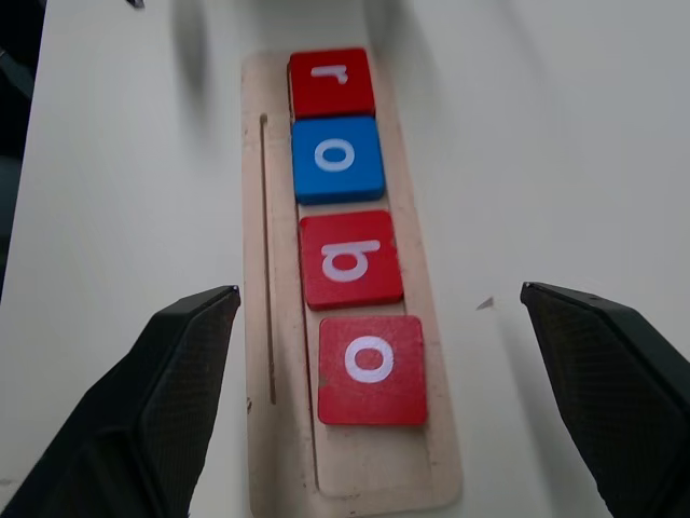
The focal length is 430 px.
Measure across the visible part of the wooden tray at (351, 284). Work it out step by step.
Real size ≈ 5.7 cm
Edge pixels: (244, 287), (428, 282)
Apparent size = √((428 − 244)² + (287 − 282)²) = 184 px
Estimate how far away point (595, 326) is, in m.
0.075
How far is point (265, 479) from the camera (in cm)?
11.5
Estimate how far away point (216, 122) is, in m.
0.155
